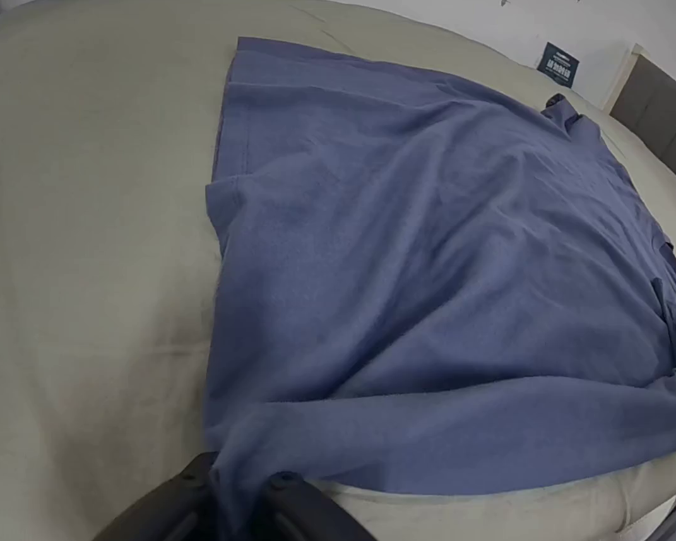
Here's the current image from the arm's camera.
(1) Can you tell me which is farther away, point column 107, row 171 or point column 31, row 423?
Solution: Point column 107, row 171.
(2) Depth-wise, point column 28, row 322 or point column 286, row 488: which comes first?
Solution: Point column 286, row 488.
(3) Quick one: depth of point column 363, row 17? Give it in millimetres.
Solution: 695 millimetres.
(4) Guess how far point column 201, row 286 is from the lens. Give it in millimetres.
Solution: 158 millimetres.
(5) So how far away from us is point column 339, row 27 in this picture? Give it in millimetres.
Solution: 550 millimetres.
(6) how far point column 107, row 171 from point column 31, row 423
Give it in millimetres.
Solution: 161 millimetres.
